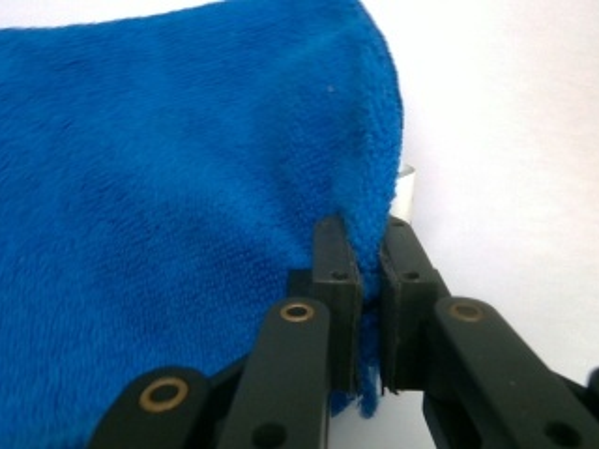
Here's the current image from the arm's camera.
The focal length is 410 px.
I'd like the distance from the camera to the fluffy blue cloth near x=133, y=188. Approx. 14.3cm.
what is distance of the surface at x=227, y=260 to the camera Approx. 12.5cm.
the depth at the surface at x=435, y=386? Approx. 7.1cm.
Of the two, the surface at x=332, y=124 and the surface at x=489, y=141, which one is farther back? The surface at x=489, y=141.
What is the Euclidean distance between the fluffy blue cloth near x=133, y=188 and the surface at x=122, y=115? Approx. 3.9cm.
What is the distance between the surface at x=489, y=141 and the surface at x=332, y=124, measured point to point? Approx. 7.9cm.
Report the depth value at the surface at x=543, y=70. Approx. 18.6cm.
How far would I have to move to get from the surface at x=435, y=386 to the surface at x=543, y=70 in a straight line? Approx. 17.9cm.
